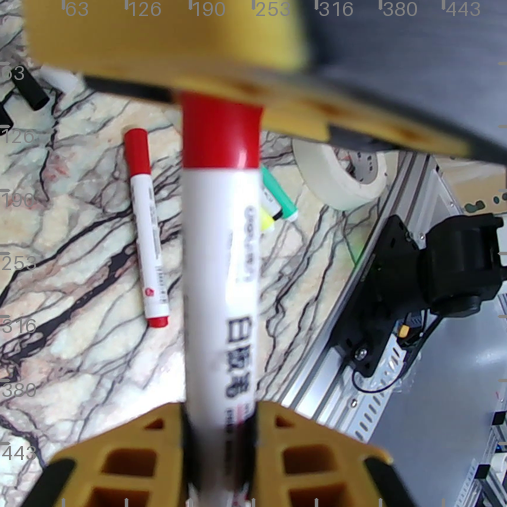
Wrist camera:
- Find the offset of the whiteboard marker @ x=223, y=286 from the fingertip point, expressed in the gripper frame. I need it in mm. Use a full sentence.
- The hand-frame displacement from the fingertips to the whiteboard marker @ x=223, y=286 is 6 mm to the right, 40 mm up and 3 mm back.
